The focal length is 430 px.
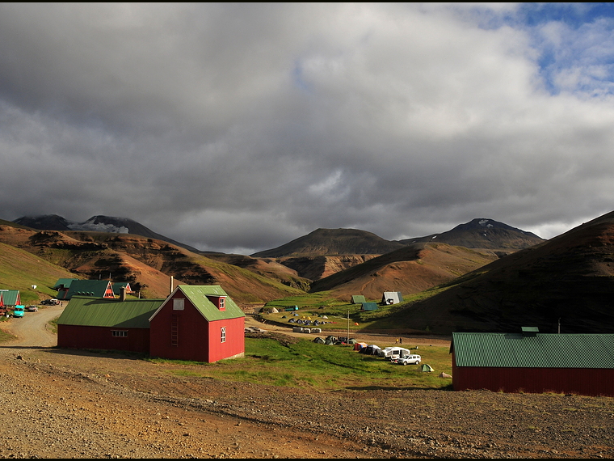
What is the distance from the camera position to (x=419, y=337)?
78.5 m

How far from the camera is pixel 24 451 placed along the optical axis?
13331mm

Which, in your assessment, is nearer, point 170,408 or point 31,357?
point 170,408

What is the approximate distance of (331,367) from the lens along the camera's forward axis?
43742 millimetres

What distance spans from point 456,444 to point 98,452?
1247 centimetres

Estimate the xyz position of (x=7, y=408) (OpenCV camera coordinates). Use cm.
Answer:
(-1307, 779, 1836)

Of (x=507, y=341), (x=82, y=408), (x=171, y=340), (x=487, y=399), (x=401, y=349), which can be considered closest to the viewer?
(x=82, y=408)

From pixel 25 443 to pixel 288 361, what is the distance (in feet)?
105

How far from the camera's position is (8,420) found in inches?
653

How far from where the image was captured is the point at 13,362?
31.5 meters

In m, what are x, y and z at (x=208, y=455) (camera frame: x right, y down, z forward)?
(-3.21, 7.30, 13.77)

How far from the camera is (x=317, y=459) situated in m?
13.7

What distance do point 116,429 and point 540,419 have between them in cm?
1911

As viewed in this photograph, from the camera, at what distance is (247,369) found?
3680cm

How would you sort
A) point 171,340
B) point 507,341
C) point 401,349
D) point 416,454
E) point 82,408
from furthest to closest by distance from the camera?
1. point 401,349
2. point 171,340
3. point 507,341
4. point 82,408
5. point 416,454

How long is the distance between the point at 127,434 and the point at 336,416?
9322 mm

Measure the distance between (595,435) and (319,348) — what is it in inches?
1640

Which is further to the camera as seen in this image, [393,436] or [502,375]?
[502,375]

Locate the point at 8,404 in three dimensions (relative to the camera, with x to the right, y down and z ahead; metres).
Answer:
(-13.52, 7.89, 19.04)

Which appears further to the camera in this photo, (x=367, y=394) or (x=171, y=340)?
(x=171, y=340)

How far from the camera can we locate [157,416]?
722 inches

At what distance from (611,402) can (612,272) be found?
2479 inches

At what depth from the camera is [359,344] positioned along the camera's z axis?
59.0m
